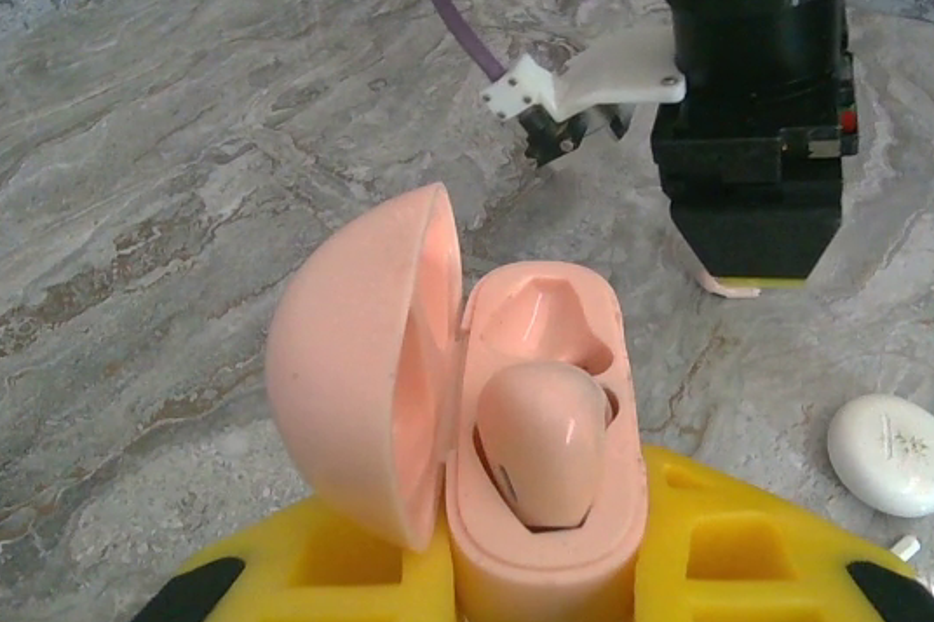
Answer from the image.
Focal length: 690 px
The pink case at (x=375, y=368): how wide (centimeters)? 4.0 cm.
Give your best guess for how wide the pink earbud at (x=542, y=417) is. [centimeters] 1.2 cm.
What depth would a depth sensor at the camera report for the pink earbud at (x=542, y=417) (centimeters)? 6.1 cm.
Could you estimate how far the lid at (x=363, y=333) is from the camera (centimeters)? 5.7 cm.
